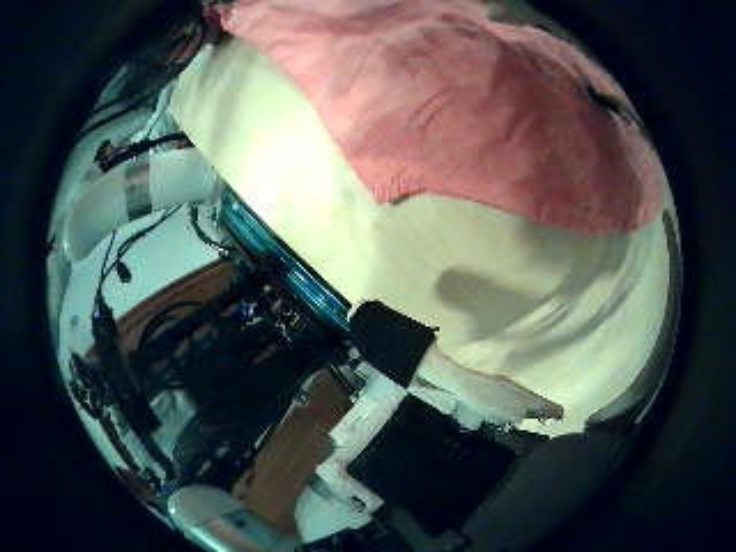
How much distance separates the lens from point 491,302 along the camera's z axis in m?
0.084

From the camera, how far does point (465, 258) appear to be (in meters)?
0.082

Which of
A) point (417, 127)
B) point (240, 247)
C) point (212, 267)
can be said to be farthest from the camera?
point (212, 267)

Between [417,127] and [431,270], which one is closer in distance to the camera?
[417,127]

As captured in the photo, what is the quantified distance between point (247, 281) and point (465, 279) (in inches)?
9.29

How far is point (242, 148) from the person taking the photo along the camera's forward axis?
0.114m

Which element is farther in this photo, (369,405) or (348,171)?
(369,405)

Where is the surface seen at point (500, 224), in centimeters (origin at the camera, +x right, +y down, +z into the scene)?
(6.6, -2.3, 6.7)

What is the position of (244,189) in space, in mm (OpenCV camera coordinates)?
(-111, -77, 134)

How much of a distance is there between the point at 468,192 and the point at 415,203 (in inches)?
1.04

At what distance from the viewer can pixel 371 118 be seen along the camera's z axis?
0.230 ft

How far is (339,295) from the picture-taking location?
0.673 ft

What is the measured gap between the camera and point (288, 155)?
10.0 cm

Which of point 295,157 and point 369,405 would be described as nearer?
point 295,157

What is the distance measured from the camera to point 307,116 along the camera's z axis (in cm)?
8.2

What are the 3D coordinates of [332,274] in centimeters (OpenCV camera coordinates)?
(-2.3, 0.3, 12.8)

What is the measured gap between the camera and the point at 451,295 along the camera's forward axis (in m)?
0.094

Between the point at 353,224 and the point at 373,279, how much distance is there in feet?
0.125

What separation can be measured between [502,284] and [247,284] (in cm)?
25.6

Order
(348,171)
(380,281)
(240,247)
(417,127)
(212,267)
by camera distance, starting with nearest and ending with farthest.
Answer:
(417,127), (348,171), (380,281), (240,247), (212,267)

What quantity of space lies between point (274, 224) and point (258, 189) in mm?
35

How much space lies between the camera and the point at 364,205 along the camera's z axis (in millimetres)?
95

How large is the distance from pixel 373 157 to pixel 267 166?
3.49 inches
